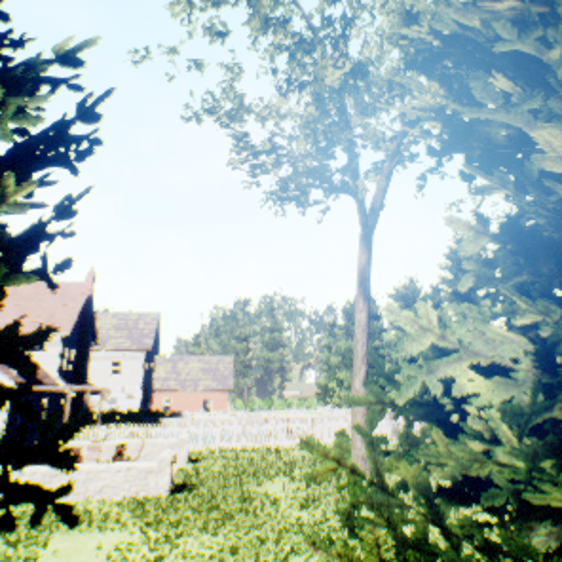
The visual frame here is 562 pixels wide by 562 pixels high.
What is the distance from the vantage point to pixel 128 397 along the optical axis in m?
64.3

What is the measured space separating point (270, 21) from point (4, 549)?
16.6 metres

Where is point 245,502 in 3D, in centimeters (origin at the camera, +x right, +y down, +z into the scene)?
(-77, 532, 1684)

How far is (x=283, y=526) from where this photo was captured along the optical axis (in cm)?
1446

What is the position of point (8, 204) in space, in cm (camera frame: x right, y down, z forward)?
(-116, -36, 271)

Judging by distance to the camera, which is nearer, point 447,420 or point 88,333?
point 447,420

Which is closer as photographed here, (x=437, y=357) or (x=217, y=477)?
(x=437, y=357)

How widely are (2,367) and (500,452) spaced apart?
1458 inches

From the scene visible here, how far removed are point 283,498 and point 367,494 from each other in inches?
572

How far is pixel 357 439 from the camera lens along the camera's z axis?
72.7 ft

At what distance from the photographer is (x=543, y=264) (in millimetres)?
3260

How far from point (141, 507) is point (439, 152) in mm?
14699

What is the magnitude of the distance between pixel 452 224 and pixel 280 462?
927 inches

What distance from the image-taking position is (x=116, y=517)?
1602 cm

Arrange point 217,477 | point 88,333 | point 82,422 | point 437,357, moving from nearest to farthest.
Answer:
point 82,422 → point 437,357 → point 217,477 → point 88,333

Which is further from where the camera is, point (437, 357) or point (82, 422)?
point (437, 357)

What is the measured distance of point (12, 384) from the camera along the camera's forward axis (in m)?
35.7

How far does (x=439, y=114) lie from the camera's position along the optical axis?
13.5 feet

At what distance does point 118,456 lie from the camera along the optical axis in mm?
22177

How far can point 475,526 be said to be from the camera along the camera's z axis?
3.38m

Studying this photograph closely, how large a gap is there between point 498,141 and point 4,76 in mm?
2899

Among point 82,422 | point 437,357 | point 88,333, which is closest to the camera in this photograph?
point 82,422

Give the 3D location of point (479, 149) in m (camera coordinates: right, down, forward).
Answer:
(1.34, -0.90, 3.89)
